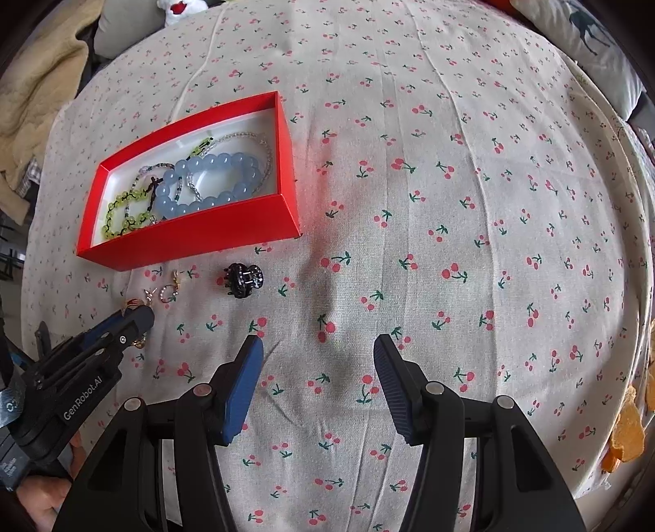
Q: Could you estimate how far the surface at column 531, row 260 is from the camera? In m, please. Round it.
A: That's 0.14 m.
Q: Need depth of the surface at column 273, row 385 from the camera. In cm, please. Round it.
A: Approximately 15 cm.
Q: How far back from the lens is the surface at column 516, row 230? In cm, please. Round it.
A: About 15 cm.
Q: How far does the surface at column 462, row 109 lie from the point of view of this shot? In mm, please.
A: I'd say 175 mm.
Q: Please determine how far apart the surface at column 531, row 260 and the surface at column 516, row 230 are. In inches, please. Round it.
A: It comes to 1 in.
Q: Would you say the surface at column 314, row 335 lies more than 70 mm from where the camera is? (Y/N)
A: Y.
